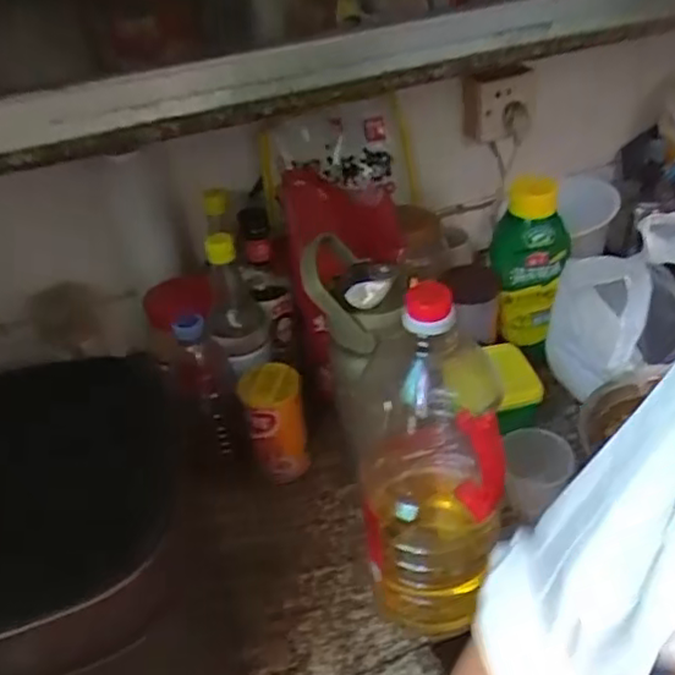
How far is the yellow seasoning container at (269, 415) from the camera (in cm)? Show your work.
Endpoints: (268, 362), (282, 482)
True size ≈ 12.6 cm
Size in the image = sqrt((282 - 268)^2 + (482 - 362)^2) = 121 px
Focal length ≈ 710 px
Distance from the camera = focal length * true size / size in the image = 710 * 12.6 / 121 = 73.9 cm
